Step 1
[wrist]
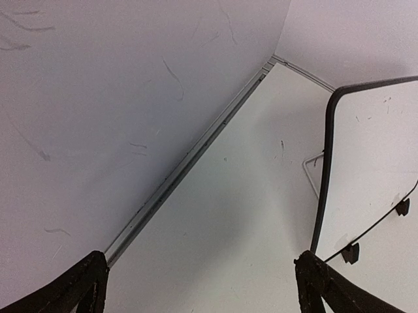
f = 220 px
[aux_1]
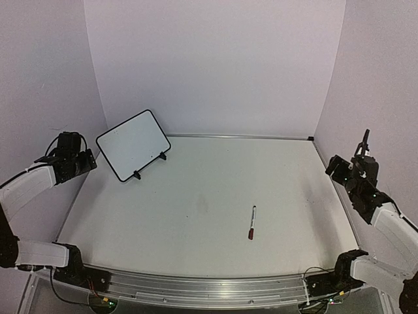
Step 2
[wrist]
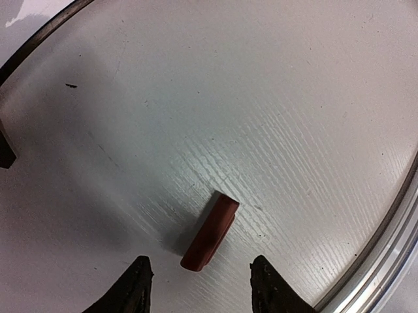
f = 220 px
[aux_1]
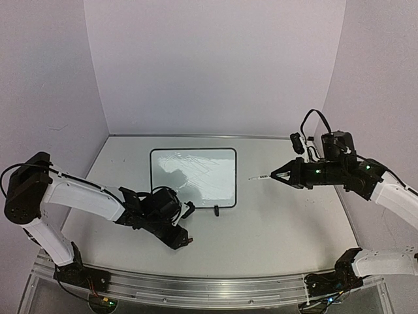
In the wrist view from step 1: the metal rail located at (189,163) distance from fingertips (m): 0.229
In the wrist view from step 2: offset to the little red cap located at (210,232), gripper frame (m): right 0.003; up 0.005; forward 0.017
